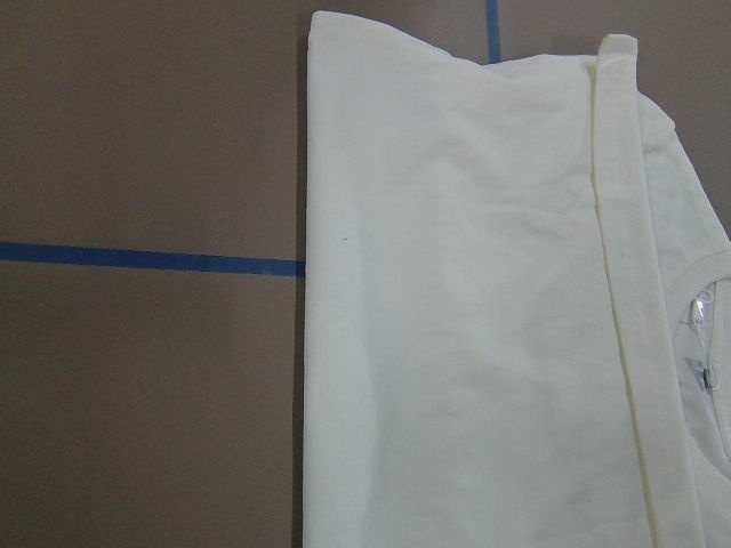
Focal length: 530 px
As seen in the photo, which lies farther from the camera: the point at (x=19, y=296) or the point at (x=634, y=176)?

point at (x=634, y=176)

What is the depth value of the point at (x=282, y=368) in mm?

311

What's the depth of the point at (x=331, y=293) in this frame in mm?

324

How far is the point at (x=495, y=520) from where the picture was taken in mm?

321

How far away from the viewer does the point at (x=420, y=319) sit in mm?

337

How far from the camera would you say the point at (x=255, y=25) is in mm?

357

